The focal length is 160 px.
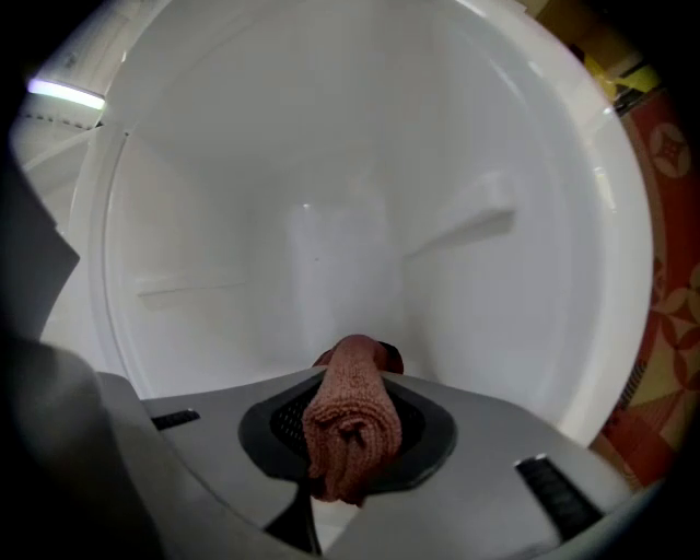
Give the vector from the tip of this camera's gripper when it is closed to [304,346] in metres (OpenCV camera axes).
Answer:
(-0.053, 0.033, 0.092)

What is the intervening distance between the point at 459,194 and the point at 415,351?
180mm

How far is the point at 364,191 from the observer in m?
0.17

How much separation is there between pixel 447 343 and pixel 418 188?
0.568 feet

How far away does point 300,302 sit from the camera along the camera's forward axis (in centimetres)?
19.5

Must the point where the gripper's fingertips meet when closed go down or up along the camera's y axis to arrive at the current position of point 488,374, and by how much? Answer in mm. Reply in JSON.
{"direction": "down", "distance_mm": 55}

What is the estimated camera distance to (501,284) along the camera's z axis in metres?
0.14

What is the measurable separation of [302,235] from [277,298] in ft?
0.28

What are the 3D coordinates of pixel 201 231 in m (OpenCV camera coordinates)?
(-0.162, -0.052, 0.140)

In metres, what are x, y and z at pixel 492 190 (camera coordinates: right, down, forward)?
(0.146, -0.091, 0.128)

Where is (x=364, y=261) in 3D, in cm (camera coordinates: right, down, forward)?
(1.5, -1.8, 17.8)

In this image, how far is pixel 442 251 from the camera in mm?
156

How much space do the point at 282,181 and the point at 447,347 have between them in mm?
282

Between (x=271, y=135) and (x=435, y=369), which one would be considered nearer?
(x=271, y=135)

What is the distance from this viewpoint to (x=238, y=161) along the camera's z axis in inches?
5.77

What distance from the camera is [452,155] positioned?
0.14m

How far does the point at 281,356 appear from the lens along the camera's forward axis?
0.648 ft

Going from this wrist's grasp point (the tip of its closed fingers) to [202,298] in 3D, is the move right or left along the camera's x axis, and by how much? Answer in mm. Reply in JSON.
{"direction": "left", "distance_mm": 149}

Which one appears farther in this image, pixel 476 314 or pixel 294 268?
pixel 294 268

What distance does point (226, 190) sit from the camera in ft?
0.53

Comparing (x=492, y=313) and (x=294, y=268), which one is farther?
(x=294, y=268)

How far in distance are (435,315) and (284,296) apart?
0.18m

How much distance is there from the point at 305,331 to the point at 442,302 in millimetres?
163

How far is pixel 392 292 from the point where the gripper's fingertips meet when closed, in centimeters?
9.4

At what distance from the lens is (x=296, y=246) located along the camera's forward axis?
0.19 m
